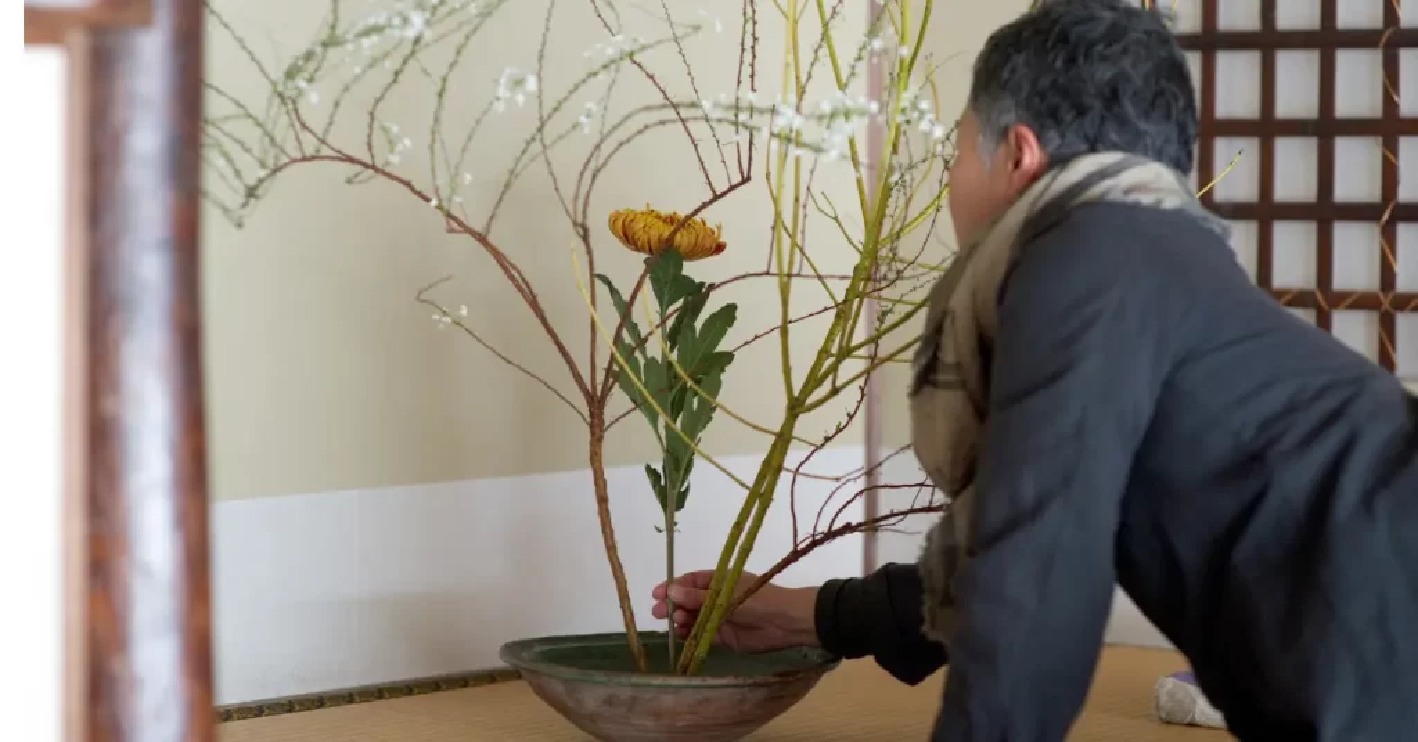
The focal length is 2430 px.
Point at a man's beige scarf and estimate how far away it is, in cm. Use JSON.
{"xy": [975, 327], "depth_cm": 220.3}
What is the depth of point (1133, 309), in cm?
205.7
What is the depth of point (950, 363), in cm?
223.2
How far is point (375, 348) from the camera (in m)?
3.064
